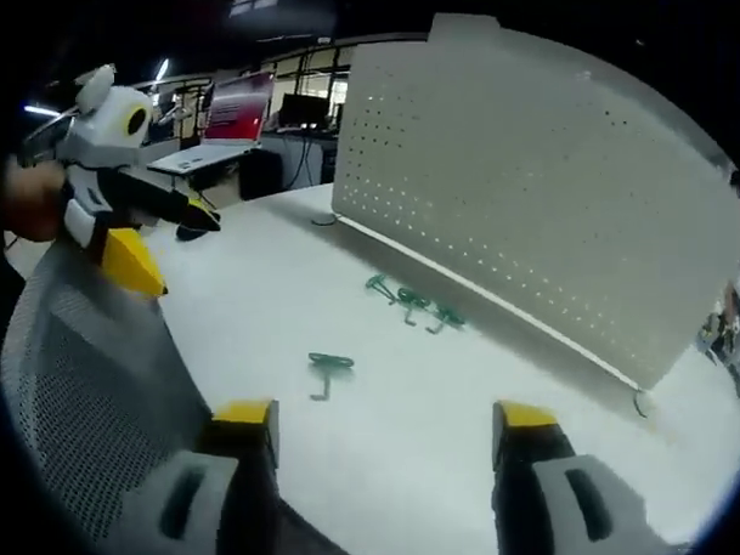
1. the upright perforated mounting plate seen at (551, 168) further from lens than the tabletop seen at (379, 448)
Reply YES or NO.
YES.
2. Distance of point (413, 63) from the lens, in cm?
Maybe 29.3 cm.
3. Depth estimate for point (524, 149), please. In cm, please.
Close to 25.9 cm.
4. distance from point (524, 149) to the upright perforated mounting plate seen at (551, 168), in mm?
42 mm
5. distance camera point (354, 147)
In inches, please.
Estimated at 17.0 in.
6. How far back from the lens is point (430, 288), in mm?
Close to 374 mm.
